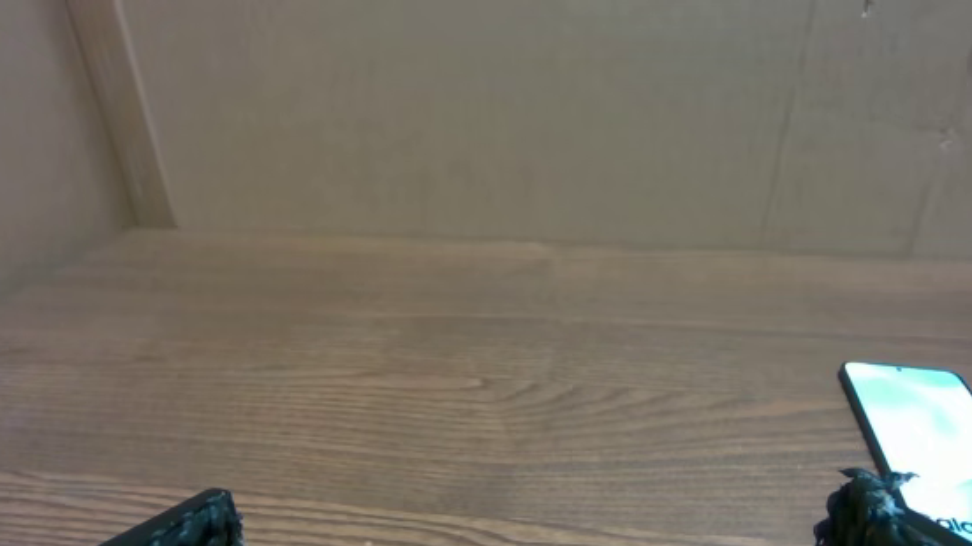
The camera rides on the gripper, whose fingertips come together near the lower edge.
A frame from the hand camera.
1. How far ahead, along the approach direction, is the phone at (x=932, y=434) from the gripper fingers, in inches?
7.8 in from the fingertips.
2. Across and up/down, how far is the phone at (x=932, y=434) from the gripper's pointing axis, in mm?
Move 243 mm right and 135 mm down.
